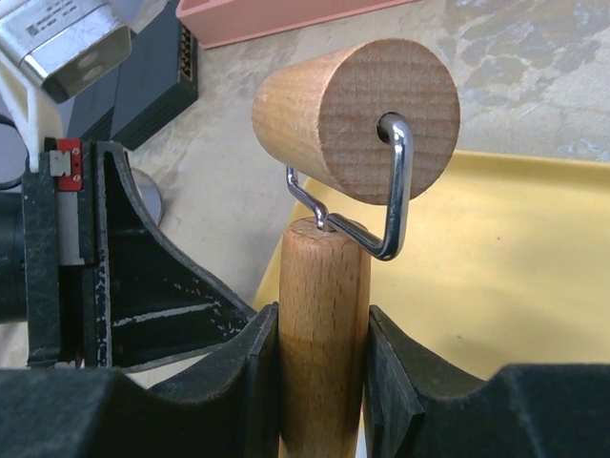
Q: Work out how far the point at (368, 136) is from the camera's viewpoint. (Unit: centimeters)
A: Depth: 7.3 cm.
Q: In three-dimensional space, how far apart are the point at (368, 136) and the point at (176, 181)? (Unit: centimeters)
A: About 31.4 cm apart.
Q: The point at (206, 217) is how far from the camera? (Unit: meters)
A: Around 0.316 m.
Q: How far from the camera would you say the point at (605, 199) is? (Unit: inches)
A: Maybe 6.1 in.
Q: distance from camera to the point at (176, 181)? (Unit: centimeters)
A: Close to 36.2 cm.
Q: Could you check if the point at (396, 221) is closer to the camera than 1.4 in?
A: no
